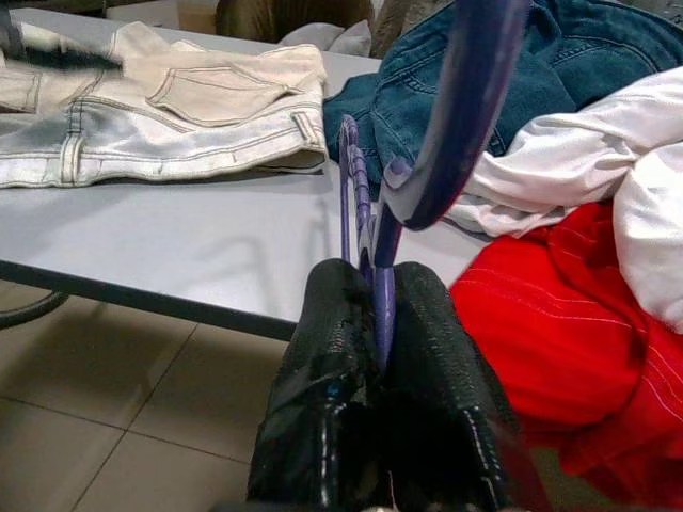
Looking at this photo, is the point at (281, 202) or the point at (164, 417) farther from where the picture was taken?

point at (164, 417)

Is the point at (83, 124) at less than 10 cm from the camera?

no

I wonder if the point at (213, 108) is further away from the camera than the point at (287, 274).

yes

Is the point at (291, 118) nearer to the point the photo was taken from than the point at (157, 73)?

yes

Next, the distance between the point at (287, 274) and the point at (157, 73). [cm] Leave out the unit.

37.2

